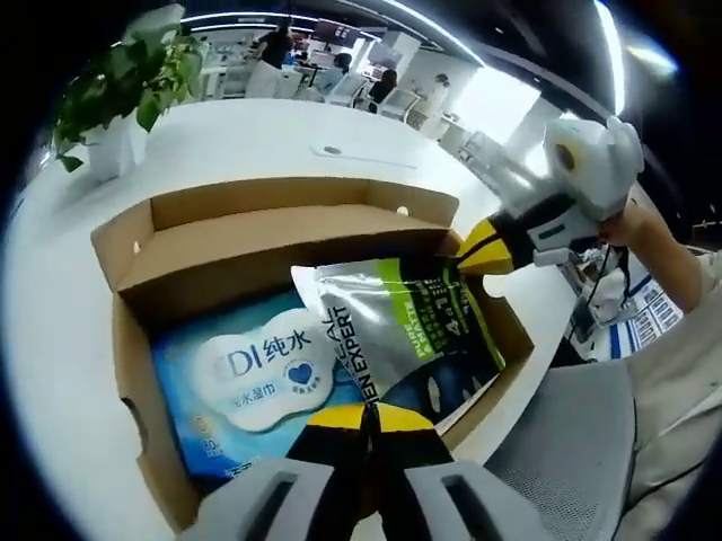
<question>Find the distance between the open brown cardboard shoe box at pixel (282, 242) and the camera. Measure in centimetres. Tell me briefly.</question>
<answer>The depth is 14.2 cm.</answer>
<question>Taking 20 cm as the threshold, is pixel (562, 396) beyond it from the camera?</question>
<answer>Yes.</answer>
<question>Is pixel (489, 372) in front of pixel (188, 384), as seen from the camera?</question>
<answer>No.</answer>
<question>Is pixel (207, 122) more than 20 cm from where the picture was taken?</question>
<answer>Yes.</answer>
